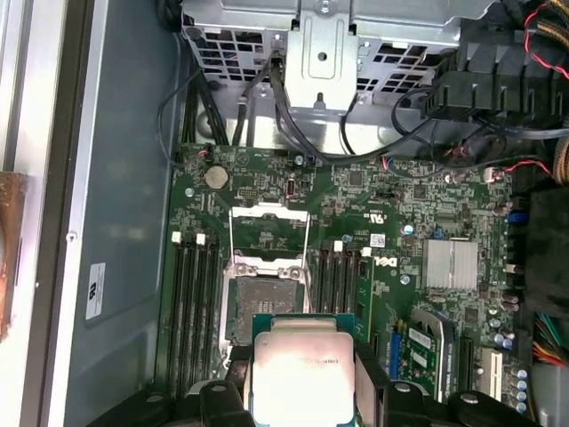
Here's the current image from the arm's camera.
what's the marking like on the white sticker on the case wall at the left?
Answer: it has a few dark printed characters on a plain white background.
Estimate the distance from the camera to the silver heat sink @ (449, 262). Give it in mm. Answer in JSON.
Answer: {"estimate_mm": 301}
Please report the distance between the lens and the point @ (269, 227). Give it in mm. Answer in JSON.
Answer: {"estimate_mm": 310}
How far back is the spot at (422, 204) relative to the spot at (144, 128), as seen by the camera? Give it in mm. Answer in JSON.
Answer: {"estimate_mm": 65}
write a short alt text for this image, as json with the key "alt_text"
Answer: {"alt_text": "a robot gripper holding a cpu above a green motherboard inside an open computer case"}
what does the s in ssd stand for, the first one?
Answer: solid
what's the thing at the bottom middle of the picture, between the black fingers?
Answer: a cpu
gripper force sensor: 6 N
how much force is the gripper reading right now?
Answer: the gripper force sensor reads 6 N.
